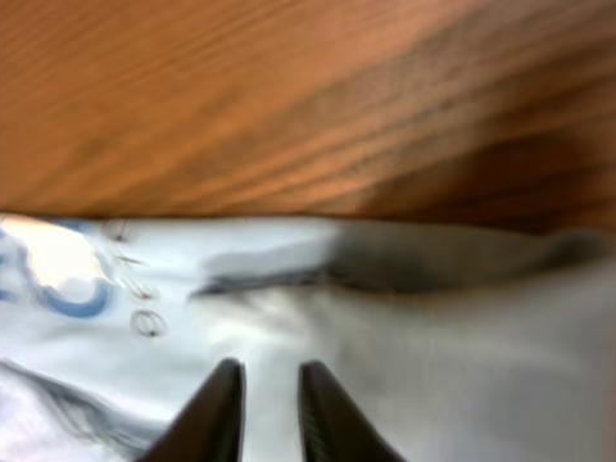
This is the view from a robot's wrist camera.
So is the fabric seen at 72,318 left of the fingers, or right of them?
Left
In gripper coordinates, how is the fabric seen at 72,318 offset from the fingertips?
10.2 cm to the left, 5.9 cm down, 10.2 cm forward
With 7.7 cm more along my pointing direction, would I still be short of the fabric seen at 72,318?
Yep
